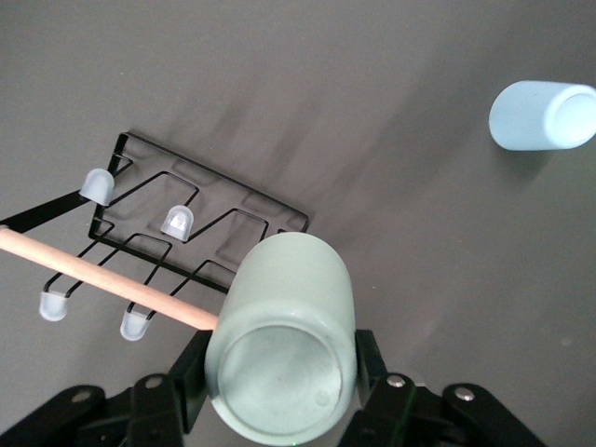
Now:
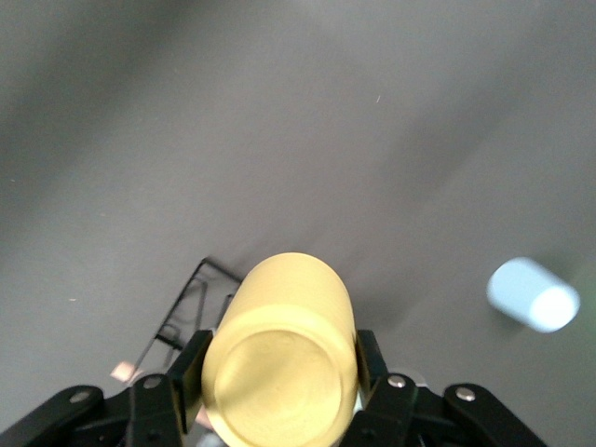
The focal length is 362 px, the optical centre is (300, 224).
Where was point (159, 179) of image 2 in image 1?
[47, 33]
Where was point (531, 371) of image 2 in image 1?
[550, 229]
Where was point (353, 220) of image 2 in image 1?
[299, 56]
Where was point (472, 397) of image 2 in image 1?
on the gripper
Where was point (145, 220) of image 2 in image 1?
[45, 92]
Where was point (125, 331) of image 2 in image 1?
[56, 237]
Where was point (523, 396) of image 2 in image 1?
[543, 261]
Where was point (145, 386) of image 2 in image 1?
on the gripper
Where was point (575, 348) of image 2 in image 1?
out of view
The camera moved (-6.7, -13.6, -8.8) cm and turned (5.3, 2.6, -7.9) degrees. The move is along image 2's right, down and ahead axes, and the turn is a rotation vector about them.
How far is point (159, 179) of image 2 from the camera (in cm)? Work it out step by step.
Same point in image 1: (47, 33)
Lens distortion: small
Without the rotation = (47, 33) rotated by (-5.3, -2.6, 7.9) degrees = (61, 36)
Parallax in y = 36 − 179 = -143 px
Pixels from centre = 36 − 224 = -188 px
Depth = (focal length × move down − pixels from centre × move ahead) / parallax = (362 × (-13.6) − (-188) × (-8.8)) / (-143) = (-4923.2 − 1654.4) / (-143) = -6577.6 / (-143) = 46.0 cm
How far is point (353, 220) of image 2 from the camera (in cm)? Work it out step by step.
Same point in image 1: (299, 56)
Lens distortion: small
Without the rotation = (299, 56) rotated by (-5.3, -2.6, 7.9) degrees = (303, 95)
Parallax in y = 95 − 220 = -125 px
Pixels from centre = 95 − 224 = -129 px
Depth = (focal length × move down − pixels from centre × move ahead) / parallax = (362 × (-13.6) − (-129) × (-8.8)) / (-125) = (-4923.2 − 1135.2) / (-125) = -6058.4 / (-125) = 48.5 cm
